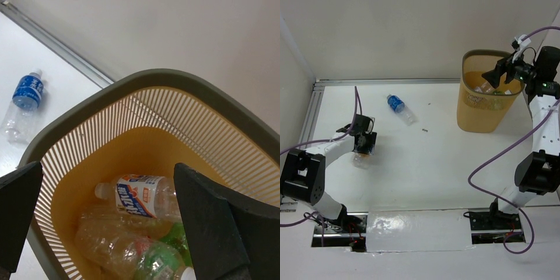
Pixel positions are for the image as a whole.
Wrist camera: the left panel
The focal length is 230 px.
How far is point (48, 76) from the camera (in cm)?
66.5
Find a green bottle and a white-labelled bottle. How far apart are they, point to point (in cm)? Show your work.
Green bottle: pixel (178, 238), depth ≈ 34.9 cm
White-labelled bottle: pixel (143, 195), depth ≈ 36.2 cm
Offset in the image plane ≈ 8.2 cm
Depth offset = 36.2 - 34.9 = 1.3 cm
Straight-line distance = √(offset in the image plane² + depth offset²) = √(8.2² + 1.3²) = 8.3 cm
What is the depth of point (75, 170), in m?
0.321
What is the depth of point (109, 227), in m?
0.360
